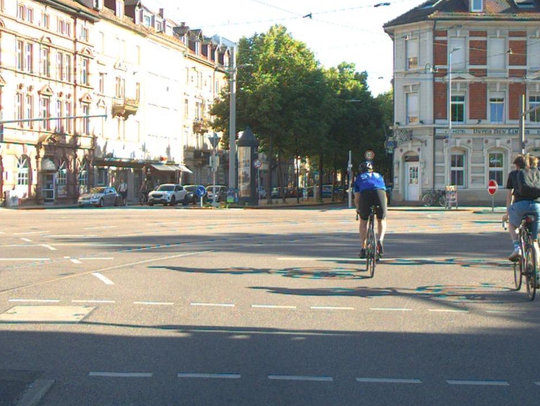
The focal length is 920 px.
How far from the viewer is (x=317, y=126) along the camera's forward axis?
6969cm

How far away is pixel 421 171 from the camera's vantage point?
5850 cm

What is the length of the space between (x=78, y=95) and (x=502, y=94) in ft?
109

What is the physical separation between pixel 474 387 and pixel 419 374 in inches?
22.3

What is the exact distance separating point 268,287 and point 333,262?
12.7ft

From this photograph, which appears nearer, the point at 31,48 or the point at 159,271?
the point at 159,271

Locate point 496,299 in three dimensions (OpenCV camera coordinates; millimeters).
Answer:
(2892, 1175, 11887)

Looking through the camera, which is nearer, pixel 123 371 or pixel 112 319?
pixel 123 371

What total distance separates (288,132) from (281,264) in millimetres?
53377

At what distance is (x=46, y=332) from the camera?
846 centimetres

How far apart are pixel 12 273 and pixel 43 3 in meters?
57.2

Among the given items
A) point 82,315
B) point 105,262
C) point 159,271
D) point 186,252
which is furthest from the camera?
point 186,252

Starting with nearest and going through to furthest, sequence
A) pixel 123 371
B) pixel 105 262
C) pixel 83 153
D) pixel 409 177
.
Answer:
pixel 123 371, pixel 105 262, pixel 409 177, pixel 83 153

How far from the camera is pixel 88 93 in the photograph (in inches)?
2925

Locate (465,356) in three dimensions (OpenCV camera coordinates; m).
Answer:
(1.71, 1.28, 8.13)

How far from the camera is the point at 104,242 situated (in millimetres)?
20116

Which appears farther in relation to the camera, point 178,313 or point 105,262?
point 105,262

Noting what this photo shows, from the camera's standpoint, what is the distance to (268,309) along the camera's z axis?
10.5 m

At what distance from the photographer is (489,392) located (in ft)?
22.4

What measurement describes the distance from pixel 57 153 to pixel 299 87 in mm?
18924

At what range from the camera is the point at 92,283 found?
40.8ft

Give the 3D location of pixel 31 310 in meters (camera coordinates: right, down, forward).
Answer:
(-2.57, 1.10, 9.83)

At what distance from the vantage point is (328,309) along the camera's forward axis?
10.7 metres
